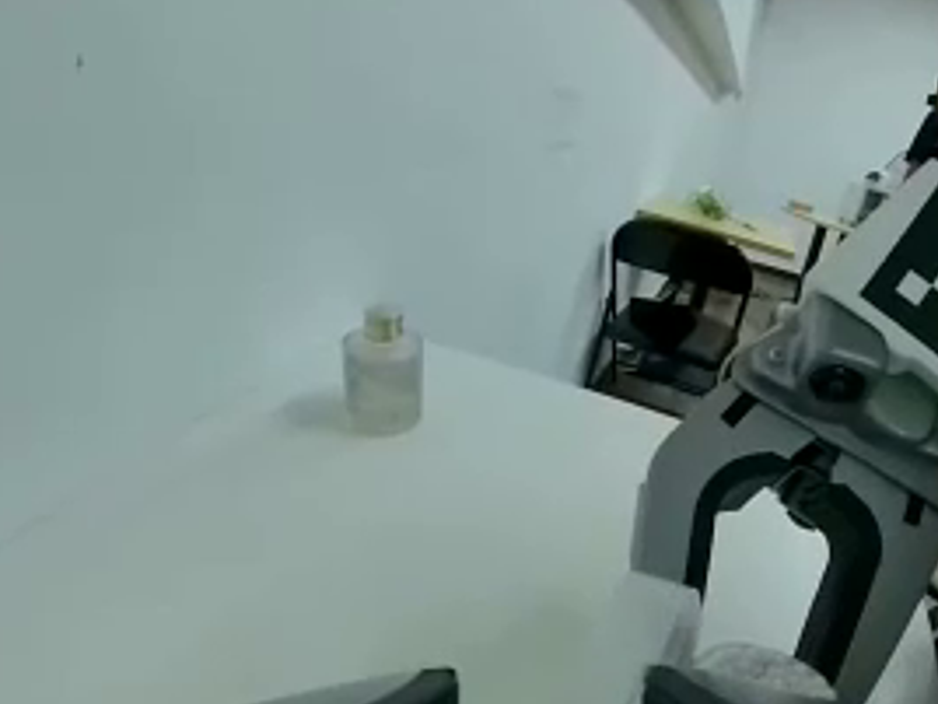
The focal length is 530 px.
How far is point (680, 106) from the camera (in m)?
2.031
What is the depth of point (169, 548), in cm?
29.6
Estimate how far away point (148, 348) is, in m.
0.340
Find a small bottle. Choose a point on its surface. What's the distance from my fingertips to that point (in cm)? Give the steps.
Where the fingertips would meet: pixel (580, 652), depth ≈ 11.0 cm
Small bottle: pixel (386, 366), depth ≈ 40.8 cm
Ahead = object depth - fingertip depth = 40.8 - 11.0 = 29.8 cm
Right of the fingertips ≈ -13.2 cm
Down from the fingertips ≈ -8.7 cm
Distance = √(ahead² + right² + down²) = √(29.8² + (-13.2)² + (-8.7)²) = 33.7 cm
